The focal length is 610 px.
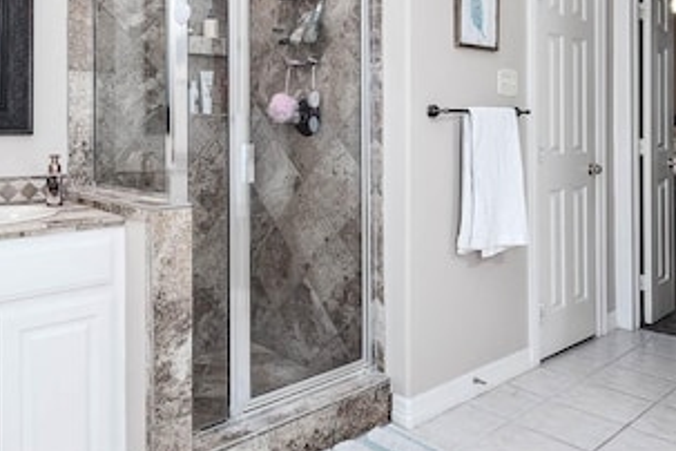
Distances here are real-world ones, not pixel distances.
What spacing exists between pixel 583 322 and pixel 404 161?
1709mm

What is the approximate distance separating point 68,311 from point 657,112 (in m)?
3.45

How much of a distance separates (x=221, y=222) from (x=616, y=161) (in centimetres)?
248

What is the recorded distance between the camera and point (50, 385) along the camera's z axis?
174 centimetres

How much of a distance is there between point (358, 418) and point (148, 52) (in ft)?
5.11

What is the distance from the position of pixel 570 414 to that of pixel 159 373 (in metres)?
1.74

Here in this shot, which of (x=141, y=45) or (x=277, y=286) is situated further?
(x=277, y=286)

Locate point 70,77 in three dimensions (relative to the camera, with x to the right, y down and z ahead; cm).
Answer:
(-101, -56, 215)

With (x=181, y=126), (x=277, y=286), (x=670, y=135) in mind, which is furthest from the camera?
(x=670, y=135)

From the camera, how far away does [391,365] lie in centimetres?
258

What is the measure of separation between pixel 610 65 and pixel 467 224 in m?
1.62

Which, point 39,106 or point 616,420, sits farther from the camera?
point 616,420

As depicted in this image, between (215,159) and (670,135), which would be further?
(670,135)

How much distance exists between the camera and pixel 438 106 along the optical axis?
2484mm

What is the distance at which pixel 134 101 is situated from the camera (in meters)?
2.09

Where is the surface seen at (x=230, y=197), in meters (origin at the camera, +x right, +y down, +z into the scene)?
(-0.40, -0.11, 2.20)

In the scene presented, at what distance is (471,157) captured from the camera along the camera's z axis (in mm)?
2579

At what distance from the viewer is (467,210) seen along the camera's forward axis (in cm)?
261

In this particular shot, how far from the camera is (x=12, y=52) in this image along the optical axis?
1.99 metres

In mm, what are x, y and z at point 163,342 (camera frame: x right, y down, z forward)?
(-511, 328, 1792)

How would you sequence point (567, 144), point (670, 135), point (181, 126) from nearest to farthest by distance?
1. point (181, 126)
2. point (567, 144)
3. point (670, 135)

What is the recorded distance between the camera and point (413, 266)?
249cm

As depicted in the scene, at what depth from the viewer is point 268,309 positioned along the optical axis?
94.8 inches
